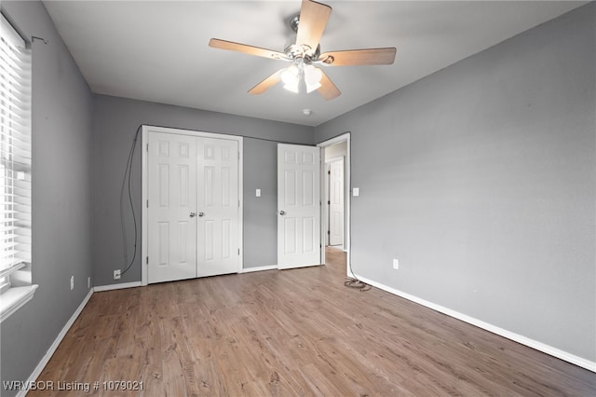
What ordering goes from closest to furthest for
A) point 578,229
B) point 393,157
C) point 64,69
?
point 578,229 → point 64,69 → point 393,157

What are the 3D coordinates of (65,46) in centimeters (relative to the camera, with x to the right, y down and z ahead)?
(-203, -133, 237)

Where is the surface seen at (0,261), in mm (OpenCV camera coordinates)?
(-1611, 340, 1469)

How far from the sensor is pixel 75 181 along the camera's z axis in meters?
2.68

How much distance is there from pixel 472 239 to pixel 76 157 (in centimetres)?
393

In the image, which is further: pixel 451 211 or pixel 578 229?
pixel 451 211

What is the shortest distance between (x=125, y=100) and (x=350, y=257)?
3.78 metres

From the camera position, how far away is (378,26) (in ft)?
6.95

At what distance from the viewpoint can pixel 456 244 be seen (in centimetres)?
267

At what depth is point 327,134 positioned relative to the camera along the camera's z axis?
463 cm

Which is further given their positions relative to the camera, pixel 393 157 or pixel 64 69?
pixel 393 157

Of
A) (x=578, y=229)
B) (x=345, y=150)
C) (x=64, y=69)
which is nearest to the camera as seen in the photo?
(x=578, y=229)

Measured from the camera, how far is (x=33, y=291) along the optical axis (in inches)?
62.9

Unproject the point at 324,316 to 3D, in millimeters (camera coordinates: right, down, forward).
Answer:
(263, 1169, 2693)

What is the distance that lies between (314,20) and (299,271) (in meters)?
3.58

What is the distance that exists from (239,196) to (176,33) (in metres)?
2.44

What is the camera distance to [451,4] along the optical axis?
1.90 metres

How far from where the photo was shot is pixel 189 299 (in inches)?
123

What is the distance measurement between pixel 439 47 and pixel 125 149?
12.4 feet

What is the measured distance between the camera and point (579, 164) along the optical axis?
1922 mm

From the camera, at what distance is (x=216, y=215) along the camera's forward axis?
13.5 ft

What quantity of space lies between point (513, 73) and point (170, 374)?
348 cm

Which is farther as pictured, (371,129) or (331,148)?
(331,148)
